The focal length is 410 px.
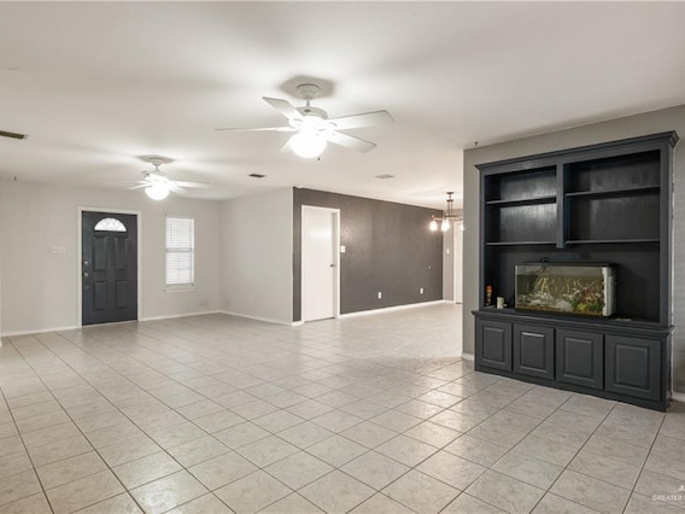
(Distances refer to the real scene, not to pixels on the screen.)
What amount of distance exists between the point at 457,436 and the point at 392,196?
595cm

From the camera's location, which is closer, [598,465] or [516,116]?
[598,465]

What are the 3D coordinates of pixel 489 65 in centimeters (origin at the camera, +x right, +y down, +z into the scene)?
(94, -123, 262)

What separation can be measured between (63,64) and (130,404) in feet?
8.43

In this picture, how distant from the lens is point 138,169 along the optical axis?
18.2 ft

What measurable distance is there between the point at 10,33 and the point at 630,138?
14.6 ft

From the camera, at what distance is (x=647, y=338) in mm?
3293

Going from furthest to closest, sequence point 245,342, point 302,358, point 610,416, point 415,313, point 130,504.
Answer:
point 415,313 > point 245,342 > point 302,358 > point 610,416 > point 130,504

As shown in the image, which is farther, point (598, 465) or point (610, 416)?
point (610, 416)

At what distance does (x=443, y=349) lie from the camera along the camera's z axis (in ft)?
17.5

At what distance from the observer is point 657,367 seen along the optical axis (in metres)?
3.23

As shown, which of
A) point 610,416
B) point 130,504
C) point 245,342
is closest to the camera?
point 130,504

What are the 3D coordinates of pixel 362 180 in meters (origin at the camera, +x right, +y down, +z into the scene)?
(0.32, -1.23, 6.50)

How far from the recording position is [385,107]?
332 cm

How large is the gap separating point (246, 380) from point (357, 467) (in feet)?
6.33

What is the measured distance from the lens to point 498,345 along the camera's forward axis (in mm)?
4159

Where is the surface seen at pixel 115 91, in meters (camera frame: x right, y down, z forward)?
(-1.67, -1.22, 2.94)

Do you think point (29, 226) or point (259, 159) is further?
point (29, 226)

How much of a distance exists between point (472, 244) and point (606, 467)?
2.66m

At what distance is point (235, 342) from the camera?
5762 millimetres

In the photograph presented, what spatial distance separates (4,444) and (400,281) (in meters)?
7.46

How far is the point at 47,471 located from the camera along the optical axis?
2319mm

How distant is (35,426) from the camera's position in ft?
9.58
